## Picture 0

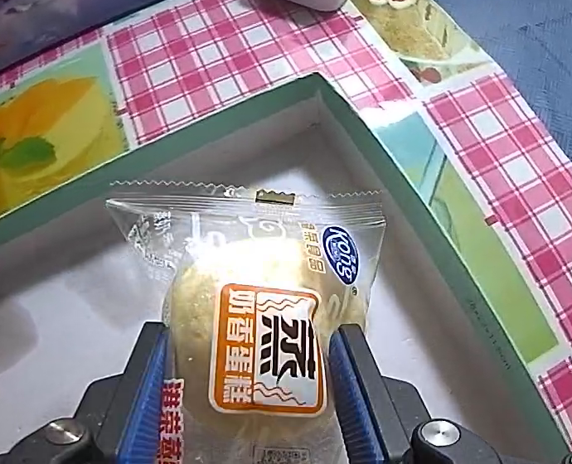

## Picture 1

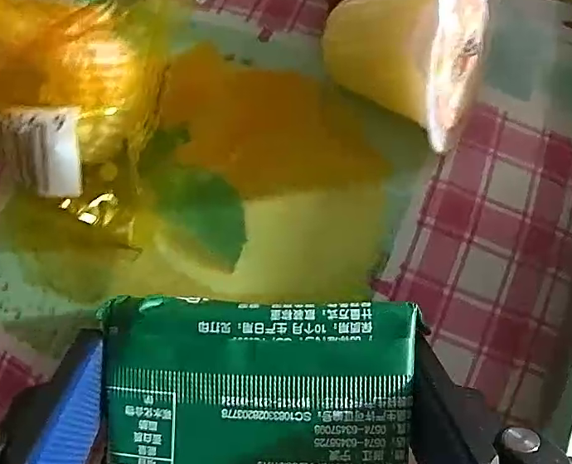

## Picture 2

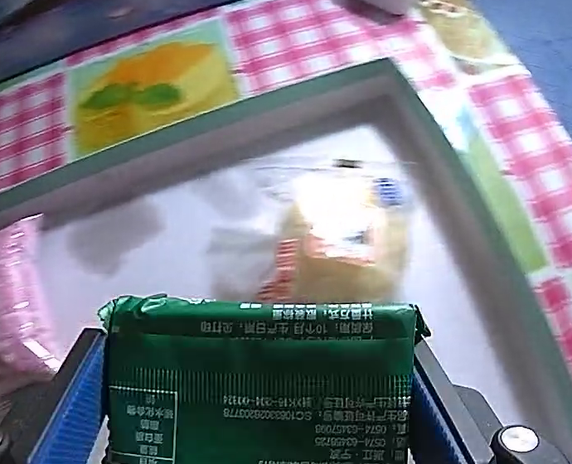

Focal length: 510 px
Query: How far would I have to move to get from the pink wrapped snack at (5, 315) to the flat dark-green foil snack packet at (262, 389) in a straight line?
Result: Straight line: 17.1 cm.
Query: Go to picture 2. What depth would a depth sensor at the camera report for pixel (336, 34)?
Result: 31.6 cm, roughly.
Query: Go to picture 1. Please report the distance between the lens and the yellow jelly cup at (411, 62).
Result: 10.2 cm.
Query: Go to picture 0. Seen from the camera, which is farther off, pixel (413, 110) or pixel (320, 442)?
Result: It would be pixel (413, 110).
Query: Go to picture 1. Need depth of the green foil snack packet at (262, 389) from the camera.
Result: Approximately 10.0 cm.
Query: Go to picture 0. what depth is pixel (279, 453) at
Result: 11.9 cm or so.
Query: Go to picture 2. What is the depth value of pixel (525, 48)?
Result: I'd say 29.4 cm.
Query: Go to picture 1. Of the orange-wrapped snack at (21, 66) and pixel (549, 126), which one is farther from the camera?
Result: Pixel (549, 126) sits farther back.
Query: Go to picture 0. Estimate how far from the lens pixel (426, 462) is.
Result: The camera is 7.5 cm from pixel (426, 462).
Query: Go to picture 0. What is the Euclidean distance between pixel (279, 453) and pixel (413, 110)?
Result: Around 15.6 cm.
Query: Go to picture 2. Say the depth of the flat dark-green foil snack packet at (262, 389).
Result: Roughly 10.0 cm.
